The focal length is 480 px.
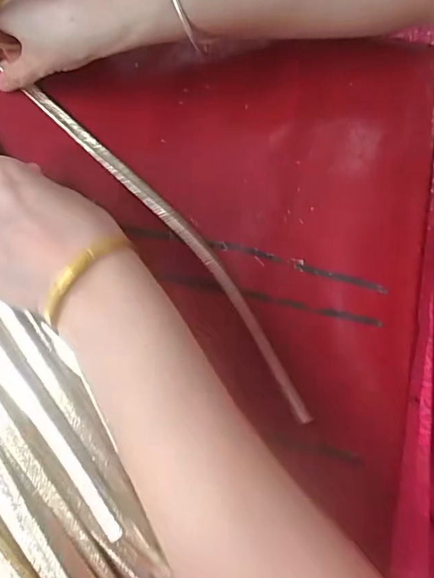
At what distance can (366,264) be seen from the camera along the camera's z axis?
12.05 inches

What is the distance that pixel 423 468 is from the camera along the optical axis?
309 millimetres

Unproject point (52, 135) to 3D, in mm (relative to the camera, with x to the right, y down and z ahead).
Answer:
(-112, -104, 305)

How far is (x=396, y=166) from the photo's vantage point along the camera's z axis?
0.321 meters

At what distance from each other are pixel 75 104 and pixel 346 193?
0.632 ft

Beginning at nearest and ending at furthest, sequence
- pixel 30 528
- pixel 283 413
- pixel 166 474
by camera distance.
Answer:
pixel 166 474 < pixel 30 528 < pixel 283 413

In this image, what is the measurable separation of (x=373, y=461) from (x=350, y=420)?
0.023m

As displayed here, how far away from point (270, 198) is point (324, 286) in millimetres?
64

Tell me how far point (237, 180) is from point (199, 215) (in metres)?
0.035

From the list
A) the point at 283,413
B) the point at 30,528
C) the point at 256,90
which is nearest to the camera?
the point at 30,528

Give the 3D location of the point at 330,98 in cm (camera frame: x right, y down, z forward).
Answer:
(7.8, -13.3, 32.5)

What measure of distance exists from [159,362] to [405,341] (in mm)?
160

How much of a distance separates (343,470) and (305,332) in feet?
0.243

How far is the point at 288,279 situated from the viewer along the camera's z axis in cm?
30.3

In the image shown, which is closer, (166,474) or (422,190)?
(166,474)

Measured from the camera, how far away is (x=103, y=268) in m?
0.207

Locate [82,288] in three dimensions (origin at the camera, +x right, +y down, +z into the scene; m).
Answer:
(-0.058, -0.001, 0.204)

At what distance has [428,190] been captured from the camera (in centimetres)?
32.4

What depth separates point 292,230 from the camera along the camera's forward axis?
308mm

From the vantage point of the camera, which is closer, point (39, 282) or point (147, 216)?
point (39, 282)

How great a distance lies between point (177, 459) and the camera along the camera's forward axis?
197mm

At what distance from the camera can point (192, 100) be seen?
1.049 ft
